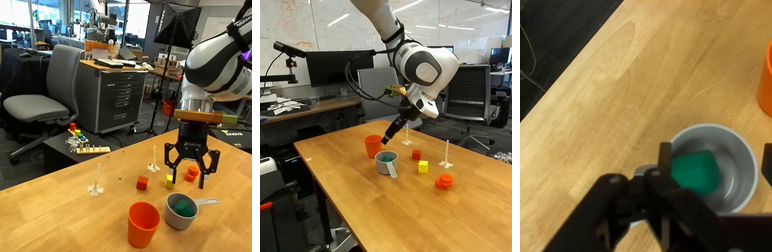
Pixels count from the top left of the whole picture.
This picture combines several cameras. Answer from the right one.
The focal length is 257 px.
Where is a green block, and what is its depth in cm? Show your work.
Pixel: (695, 171)
Edges: (690, 154), (700, 194)
Span in the image = √((700 - 690)² + (194 - 154)²) = 41 px
Real span ≈ 4.0 cm
Distance = focal length × real span / span in the image = 257 × 4.0 / 41 = 25.1 cm
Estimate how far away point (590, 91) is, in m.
0.33
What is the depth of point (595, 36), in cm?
35.3
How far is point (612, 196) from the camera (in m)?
0.10
